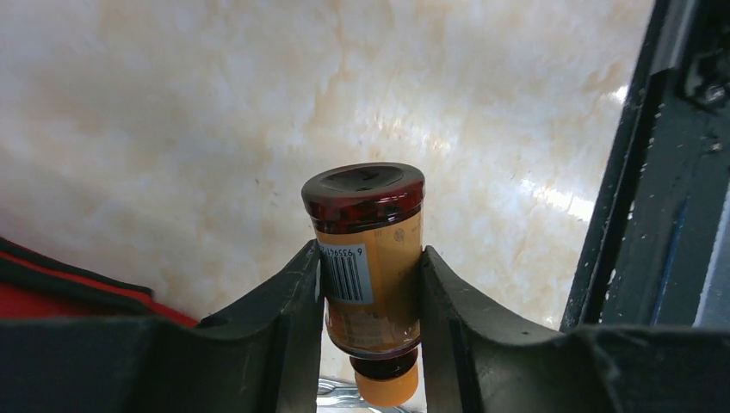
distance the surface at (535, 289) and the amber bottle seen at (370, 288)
About 23.9 centimetres apart.
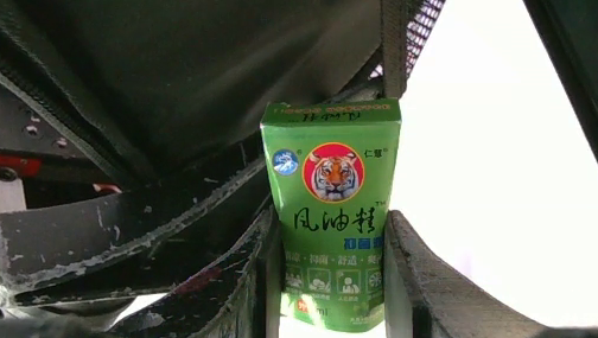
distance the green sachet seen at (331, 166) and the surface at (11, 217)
About 8.3 centimetres apart.
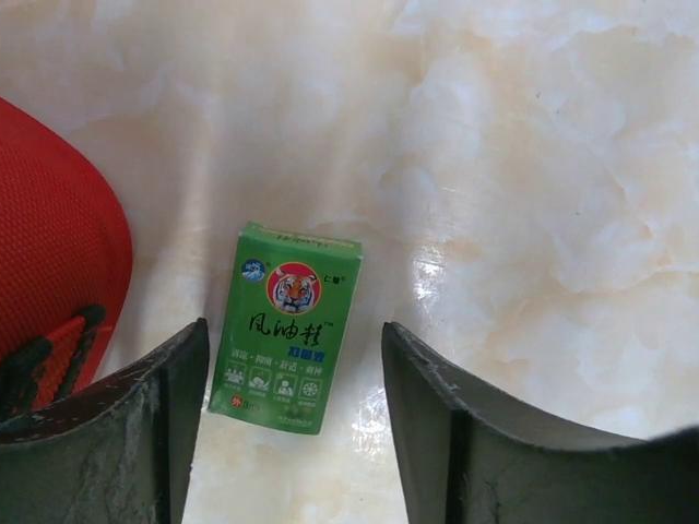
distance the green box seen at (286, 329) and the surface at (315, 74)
About 7.4 centimetres apart.
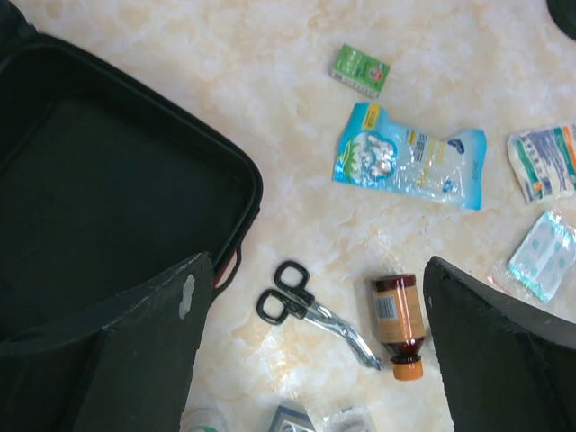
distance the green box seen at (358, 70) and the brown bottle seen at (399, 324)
About 26.6 centimetres apart.
